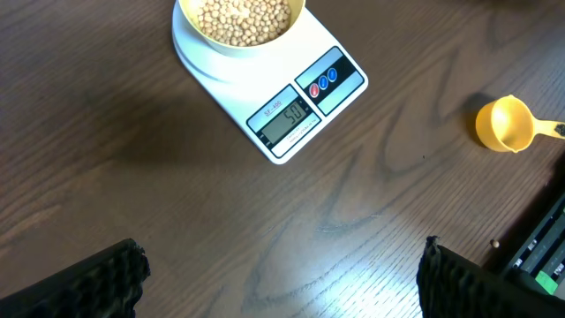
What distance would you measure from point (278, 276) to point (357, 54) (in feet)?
0.926

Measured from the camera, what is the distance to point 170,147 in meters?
0.323

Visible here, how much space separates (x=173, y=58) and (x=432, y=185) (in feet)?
1.130

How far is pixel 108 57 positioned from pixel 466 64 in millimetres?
447

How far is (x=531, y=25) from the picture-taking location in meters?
0.391

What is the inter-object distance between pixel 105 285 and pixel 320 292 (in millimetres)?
276

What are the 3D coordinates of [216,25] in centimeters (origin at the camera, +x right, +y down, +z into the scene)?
(-7.0, -13.8, 29.4)

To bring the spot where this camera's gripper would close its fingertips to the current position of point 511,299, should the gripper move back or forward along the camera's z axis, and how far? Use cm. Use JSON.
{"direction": "back", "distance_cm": 3.3}

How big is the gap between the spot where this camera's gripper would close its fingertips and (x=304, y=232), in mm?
233

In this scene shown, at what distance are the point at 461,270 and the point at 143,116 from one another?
334 millimetres

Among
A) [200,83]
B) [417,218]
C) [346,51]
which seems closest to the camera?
[200,83]

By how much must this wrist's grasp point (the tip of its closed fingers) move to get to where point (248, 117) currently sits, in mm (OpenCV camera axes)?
(-39, -80, 218)

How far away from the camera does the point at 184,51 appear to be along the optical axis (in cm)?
30.3

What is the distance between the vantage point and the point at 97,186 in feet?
1.014

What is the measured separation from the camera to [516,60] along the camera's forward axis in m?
0.381

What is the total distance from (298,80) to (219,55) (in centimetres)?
9.0

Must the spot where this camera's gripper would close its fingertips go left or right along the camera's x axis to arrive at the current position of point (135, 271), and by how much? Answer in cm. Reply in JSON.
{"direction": "left", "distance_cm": 4.8}

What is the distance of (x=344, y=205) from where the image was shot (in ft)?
1.086

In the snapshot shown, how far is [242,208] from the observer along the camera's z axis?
32.0cm

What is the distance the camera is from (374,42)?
0.365m

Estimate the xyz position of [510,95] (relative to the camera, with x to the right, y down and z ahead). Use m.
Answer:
(0.268, -0.075, 0.336)

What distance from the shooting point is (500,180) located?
353 millimetres

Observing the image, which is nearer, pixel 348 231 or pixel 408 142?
pixel 348 231

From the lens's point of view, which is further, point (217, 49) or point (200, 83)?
point (200, 83)

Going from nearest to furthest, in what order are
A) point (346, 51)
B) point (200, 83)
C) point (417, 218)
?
point (200, 83) → point (417, 218) → point (346, 51)

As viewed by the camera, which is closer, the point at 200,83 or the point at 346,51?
the point at 200,83

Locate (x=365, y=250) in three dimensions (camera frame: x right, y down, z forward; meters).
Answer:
(0.091, 0.103, 0.325)
